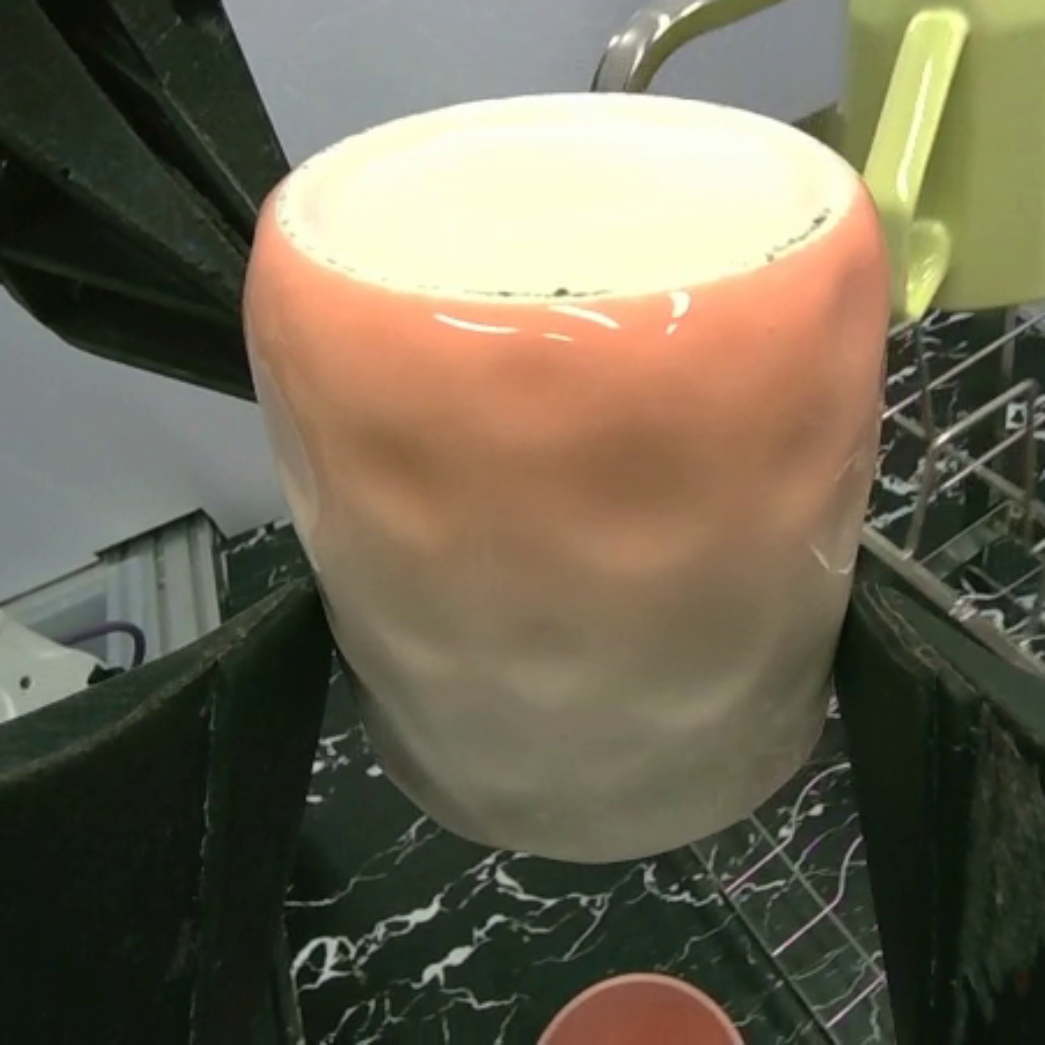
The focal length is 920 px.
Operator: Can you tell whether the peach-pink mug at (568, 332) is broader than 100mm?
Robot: No.
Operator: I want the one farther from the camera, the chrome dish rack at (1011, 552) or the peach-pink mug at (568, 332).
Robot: The chrome dish rack.
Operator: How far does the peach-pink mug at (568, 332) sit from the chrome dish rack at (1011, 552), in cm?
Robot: 59.7cm.
